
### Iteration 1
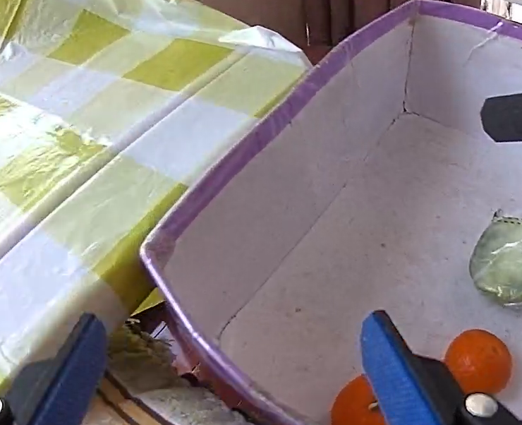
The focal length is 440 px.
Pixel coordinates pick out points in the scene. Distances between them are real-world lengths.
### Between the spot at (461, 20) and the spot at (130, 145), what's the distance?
272 mm

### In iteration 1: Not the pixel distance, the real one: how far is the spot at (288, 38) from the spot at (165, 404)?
837 mm


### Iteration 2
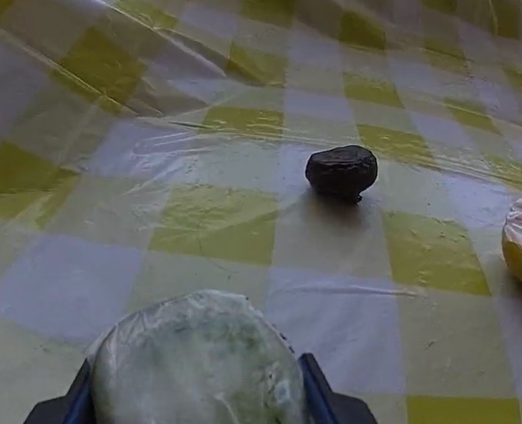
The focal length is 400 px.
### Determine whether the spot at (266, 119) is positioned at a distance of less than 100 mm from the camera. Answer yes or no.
no

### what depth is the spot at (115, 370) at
90 mm

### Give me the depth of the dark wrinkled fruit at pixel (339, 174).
203 mm

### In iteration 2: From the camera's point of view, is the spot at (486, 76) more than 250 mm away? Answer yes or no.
yes

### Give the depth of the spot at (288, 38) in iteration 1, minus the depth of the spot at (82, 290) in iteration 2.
714 mm

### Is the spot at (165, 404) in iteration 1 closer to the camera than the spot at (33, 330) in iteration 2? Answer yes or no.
no

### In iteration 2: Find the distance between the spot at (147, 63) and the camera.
286 mm

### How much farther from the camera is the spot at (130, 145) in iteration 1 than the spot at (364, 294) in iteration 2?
51 mm

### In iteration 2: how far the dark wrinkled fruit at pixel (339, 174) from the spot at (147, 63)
179 mm

